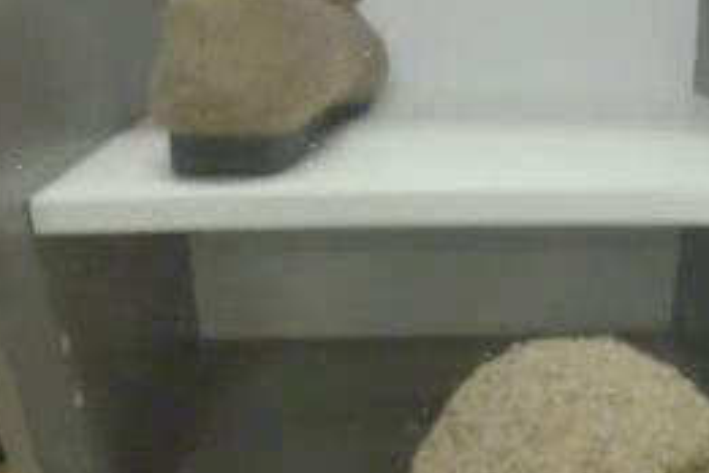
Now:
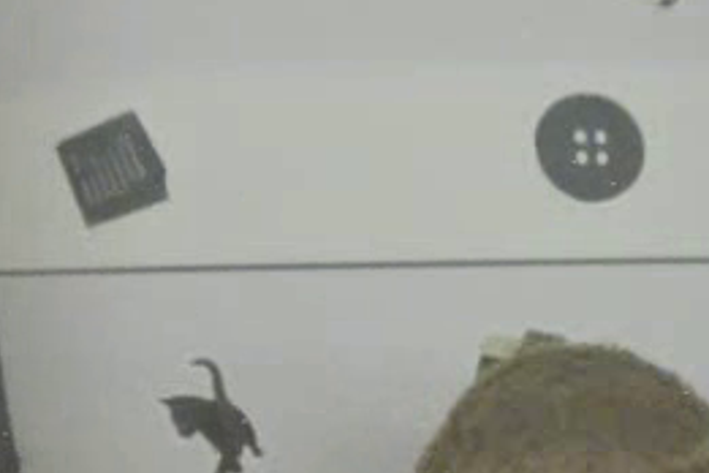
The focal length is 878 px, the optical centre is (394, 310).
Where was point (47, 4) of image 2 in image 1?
out of view
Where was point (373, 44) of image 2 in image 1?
out of view
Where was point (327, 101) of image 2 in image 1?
out of view
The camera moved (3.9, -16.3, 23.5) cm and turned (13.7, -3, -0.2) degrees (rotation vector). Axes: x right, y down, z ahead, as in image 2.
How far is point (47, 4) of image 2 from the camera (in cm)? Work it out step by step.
In image 1: out of view, so can't triangulate
Estimated depth ≈ 27.6 cm
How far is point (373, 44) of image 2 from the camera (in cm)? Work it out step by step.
In image 1: out of view, so can't triangulate
Estimated depth ≈ 27.2 cm
